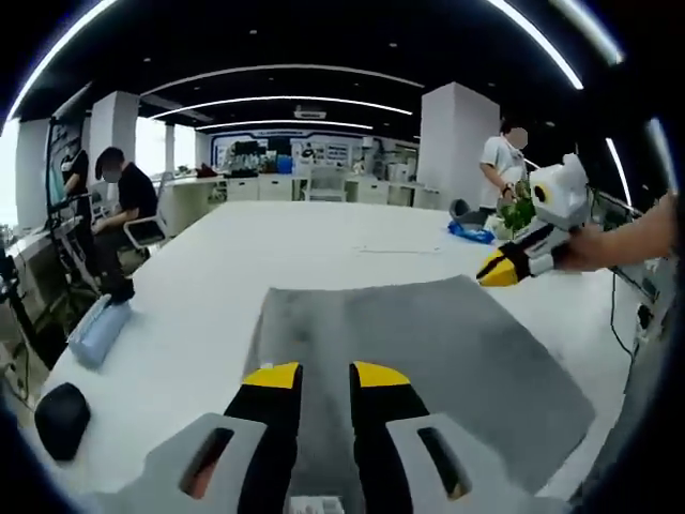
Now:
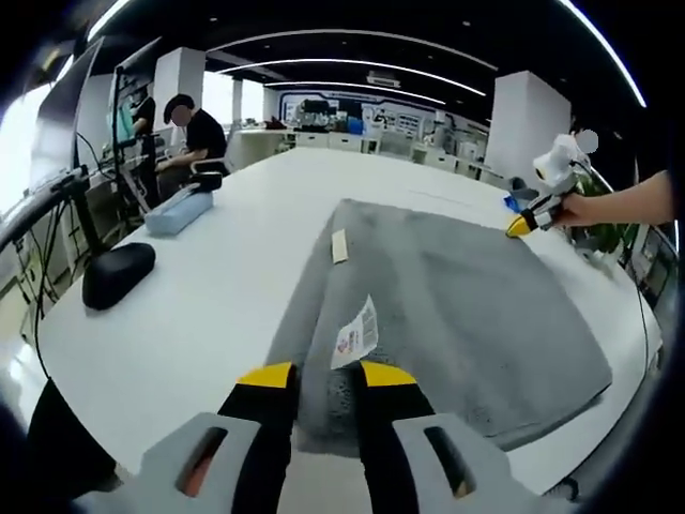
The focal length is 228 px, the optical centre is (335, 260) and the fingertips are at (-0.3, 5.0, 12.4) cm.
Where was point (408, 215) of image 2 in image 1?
[348, 301]
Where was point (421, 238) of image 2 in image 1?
[363, 327]
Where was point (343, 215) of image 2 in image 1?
[271, 322]
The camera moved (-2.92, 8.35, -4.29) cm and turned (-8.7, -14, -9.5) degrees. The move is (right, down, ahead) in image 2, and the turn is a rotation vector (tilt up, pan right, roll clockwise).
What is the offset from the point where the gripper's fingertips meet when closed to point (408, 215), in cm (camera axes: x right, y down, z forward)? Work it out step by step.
In image 1: (348, 301)
Lens distortion: small
Without the rotation = (348, 301) rotated by (8.7, 14, 9.5) degrees = (401, 273)
Shift in y = 273 − 215 = 58 px
Pixels from centre = 273 − 260 = 13 px
Depth = (focal length × move down − pixels from centre × move ahead) ÷ shift = (228 × 8.35 − 13 × (-4.29)) ÷ 58 = (1903.8 − (-55.77)) ÷ 58 = 1959.57 ÷ 58 = 33.8 cm
Right of the camera ≈ 11.4 cm
Down from the camera ≈ -7.0 cm
From the fingertips = (right, down, depth) − fingertips = (11.4, -7.0, 33.8) − (-0.3, 5.0, 12.4) = (11.7, -12.0, 21.4) cm
Would closing now pinch that exact spot? no
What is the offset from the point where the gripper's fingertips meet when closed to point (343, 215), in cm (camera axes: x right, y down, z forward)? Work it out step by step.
In image 1: (271, 322)
Lens distortion: small
Without the rotation = (271, 322) rotated by (8.7, 14, 9.5) degrees = (323, 278)
Shift in y = 278 − 215 = 63 px
Pixels from centre = 278 − 260 = 18 px
Depth = (focal length × move down − pixels from centre × move ahead) ÷ shift = (228 × 8.35 − 18 × (-4.29)) ÷ 63 = (1903.8 − (-77.22)) ÷ 63 = 1981.02 ÷ 63 = 31.4 cm
Right of the camera = (x − centre x) × depth ÷ focal length = (343 − 335) × 31.4 ÷ 228 = 1.1 cm
Down from the camera = (y − centre y) × depth ÷ focal length = (215 − 260) × 31.4 ÷ 228 = -6.2 cm
From the fingertips = (right, down, depth) − fingertips = (1.1, -6.2, 31.4) − (-0.3, 5.0, 12.4) = (1.4, -11.2, 19.0) cm
Would closing now pinch that exact spot? no
